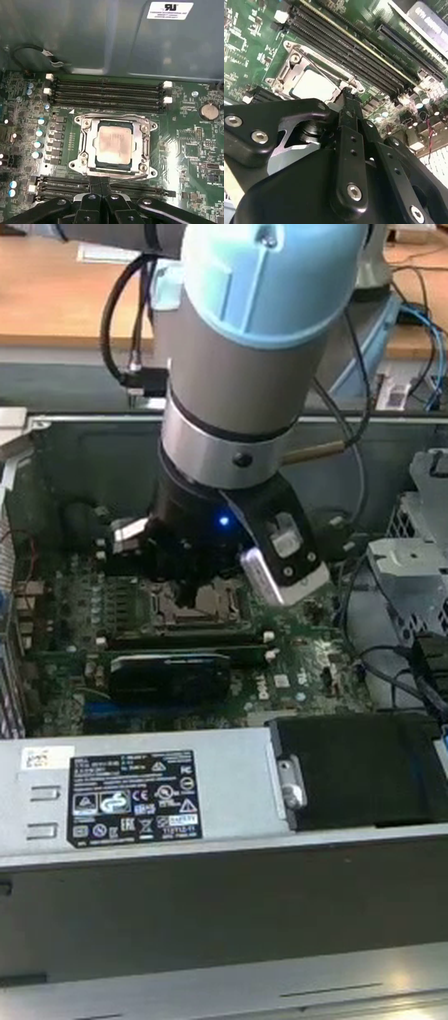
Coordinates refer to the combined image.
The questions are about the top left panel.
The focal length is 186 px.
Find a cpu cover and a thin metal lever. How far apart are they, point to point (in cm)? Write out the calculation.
Cpu cover: pixel (145, 139), depth ≈ 21.9 cm
Thin metal lever: pixel (138, 177), depth ≈ 21.1 cm
Offset across the image ≈ 4.3 cm
Depth offset = 21.9 − 21.1 = 0.8 cm
Straight-line distance = √(offset across the image² + depth offset²) = √(4.3² + 0.8²) = 4.4 cm
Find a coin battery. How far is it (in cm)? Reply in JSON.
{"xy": [209, 111], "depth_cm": 22.3}
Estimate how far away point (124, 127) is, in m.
0.226
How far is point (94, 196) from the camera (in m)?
0.116
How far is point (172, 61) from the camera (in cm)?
20.5
